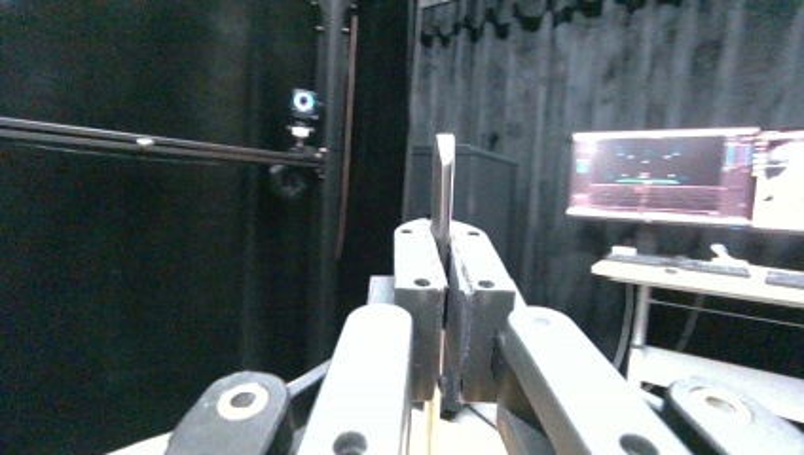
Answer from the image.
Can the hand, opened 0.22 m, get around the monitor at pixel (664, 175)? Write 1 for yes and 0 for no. 0
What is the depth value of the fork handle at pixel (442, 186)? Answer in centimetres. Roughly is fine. Maybe 9 cm.
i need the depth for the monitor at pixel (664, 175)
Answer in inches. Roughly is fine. Looks like 62 in.
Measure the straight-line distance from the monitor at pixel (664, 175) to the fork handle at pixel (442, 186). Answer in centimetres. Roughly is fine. Looks like 179 cm.
